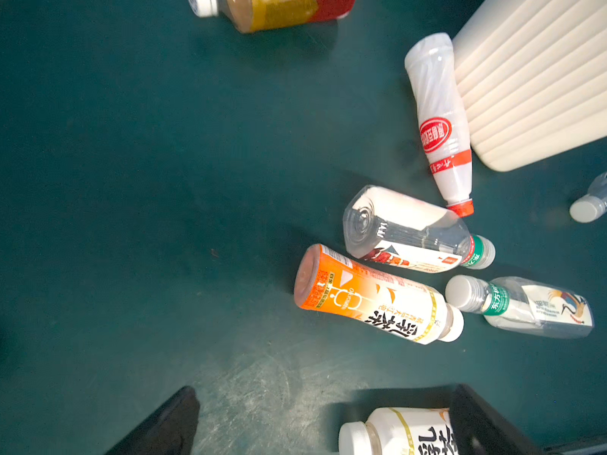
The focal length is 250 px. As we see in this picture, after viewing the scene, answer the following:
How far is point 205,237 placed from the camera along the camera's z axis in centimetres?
24.7

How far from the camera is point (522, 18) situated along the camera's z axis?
0.860ft

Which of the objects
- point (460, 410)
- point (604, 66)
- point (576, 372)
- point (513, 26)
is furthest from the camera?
point (576, 372)

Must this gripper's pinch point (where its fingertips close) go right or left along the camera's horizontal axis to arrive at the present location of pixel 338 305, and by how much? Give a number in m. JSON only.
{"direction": "right", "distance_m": 0.026}

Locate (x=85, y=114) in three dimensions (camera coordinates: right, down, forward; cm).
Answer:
(-18.4, -8.9, 24.0)

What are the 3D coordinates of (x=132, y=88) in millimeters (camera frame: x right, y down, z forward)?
(-154, -117, 255)

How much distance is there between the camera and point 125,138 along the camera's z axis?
0.245 metres

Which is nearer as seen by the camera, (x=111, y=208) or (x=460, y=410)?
(x=460, y=410)

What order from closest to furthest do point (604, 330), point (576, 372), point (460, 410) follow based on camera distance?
point (460, 410) → point (576, 372) → point (604, 330)

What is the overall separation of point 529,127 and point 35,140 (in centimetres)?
49.9

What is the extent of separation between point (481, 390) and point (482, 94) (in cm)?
36.1

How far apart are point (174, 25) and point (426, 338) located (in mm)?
385

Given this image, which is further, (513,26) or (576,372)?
(576,372)

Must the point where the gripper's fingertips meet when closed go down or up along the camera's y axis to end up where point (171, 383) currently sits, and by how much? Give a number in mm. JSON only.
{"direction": "down", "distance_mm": 67}

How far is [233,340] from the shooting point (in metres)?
0.236

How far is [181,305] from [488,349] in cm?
38.5

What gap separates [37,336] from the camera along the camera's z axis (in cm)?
20.1

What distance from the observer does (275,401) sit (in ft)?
0.774

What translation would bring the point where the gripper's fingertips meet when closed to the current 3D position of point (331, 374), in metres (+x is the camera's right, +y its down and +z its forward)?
(0.024, 0.086, 0.166)

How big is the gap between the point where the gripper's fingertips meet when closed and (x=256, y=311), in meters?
0.167

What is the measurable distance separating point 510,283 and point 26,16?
0.537 meters

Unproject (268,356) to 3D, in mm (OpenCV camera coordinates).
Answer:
(-34, 117, 242)

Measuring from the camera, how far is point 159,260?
0.763 feet

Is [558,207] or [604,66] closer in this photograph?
[604,66]

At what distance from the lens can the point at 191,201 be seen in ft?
0.819

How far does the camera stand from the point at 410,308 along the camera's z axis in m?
0.231

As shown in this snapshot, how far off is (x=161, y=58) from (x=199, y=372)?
0.909ft
